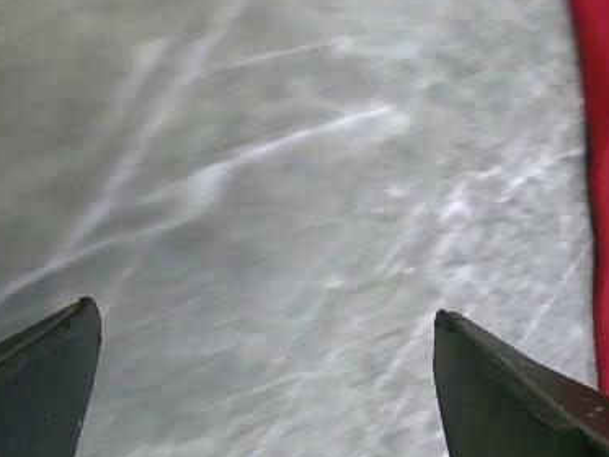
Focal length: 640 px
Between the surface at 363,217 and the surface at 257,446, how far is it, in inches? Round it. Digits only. 4
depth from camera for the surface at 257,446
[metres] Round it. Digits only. 0.26
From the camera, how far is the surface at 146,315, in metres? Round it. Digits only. 0.20
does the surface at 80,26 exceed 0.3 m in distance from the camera no
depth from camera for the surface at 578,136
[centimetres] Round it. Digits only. 35
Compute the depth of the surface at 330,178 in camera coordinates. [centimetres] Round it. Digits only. 23
